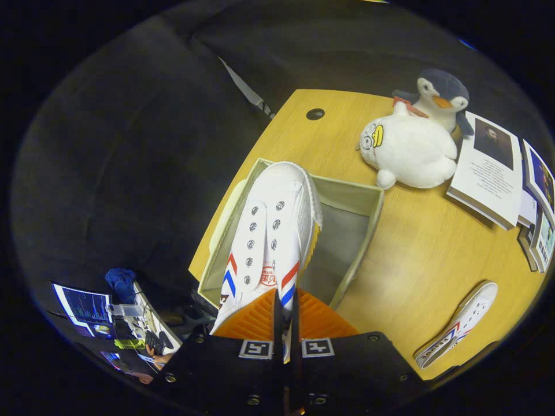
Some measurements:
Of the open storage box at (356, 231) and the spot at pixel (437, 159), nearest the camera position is the spot at pixel (437, 159).
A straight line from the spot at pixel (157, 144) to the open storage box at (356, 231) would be 86.1cm long.
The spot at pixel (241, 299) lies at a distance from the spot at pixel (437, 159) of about 36.2cm.
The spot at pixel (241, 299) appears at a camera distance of 13.3cm.
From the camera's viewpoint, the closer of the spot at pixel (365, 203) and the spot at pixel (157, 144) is the spot at pixel (365, 203).
